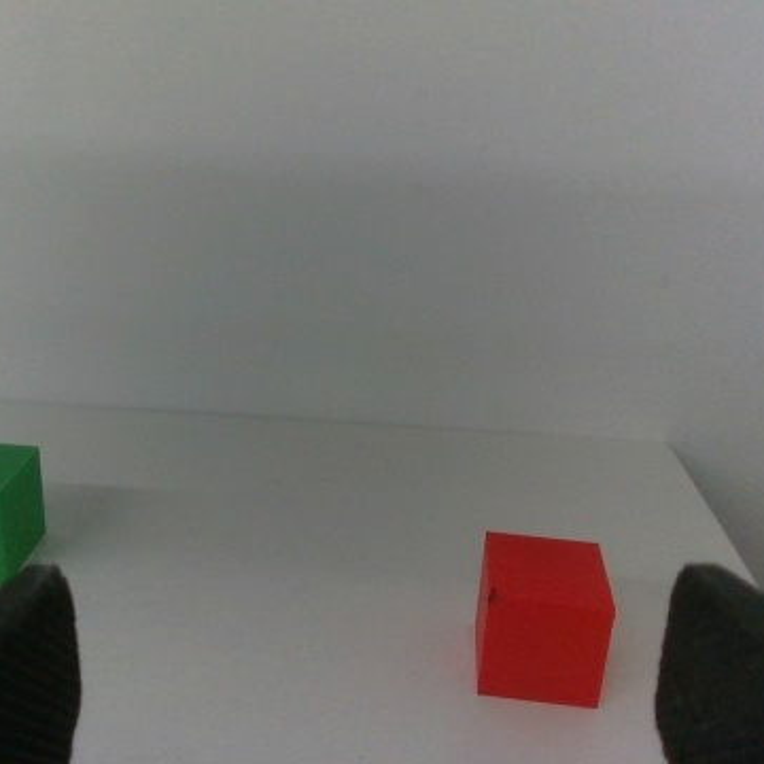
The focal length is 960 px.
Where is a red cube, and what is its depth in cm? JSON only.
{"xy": [544, 608], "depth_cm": 38.4}
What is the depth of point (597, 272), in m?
0.609
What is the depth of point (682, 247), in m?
0.600
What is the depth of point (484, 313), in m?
0.624
